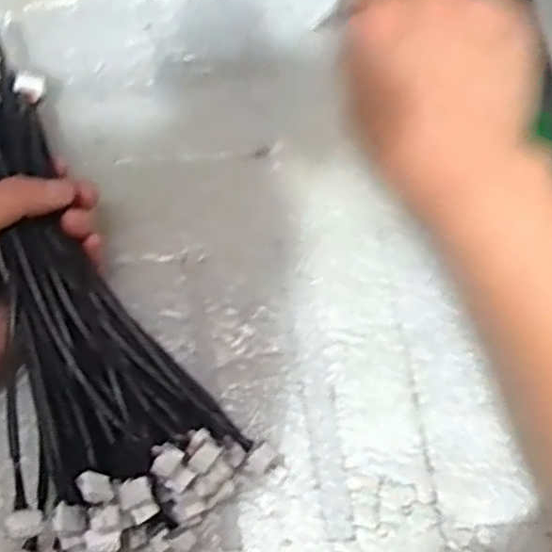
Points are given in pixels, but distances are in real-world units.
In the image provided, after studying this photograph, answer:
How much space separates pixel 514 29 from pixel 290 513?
238 mm

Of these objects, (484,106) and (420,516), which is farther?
(420,516)

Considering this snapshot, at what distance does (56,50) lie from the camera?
44.5 centimetres

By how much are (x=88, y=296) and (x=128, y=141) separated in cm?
11.1

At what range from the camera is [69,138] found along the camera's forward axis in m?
0.419

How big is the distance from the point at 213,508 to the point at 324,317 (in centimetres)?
11.2

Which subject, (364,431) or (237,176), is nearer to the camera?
(364,431)

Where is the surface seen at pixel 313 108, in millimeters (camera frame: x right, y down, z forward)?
(20, -92, 423)

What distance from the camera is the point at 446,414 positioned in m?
0.380

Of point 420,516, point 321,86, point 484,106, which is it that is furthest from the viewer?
point 321,86

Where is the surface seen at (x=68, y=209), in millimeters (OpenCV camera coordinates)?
(-98, -31, 352)

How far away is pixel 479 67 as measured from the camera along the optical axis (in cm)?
31.5

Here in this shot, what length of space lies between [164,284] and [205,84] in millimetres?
118

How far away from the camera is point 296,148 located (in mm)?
426

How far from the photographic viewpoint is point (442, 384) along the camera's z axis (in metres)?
0.383

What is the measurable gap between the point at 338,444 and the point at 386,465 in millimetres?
25

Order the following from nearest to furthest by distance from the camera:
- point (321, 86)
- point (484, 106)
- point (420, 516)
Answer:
point (484, 106) < point (420, 516) < point (321, 86)

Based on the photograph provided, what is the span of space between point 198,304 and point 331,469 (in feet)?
0.354

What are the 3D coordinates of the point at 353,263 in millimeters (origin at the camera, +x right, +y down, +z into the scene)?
(41, -7, 404)

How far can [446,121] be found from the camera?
0.313 meters

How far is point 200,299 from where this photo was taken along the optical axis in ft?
1.300

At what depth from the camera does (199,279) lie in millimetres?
401
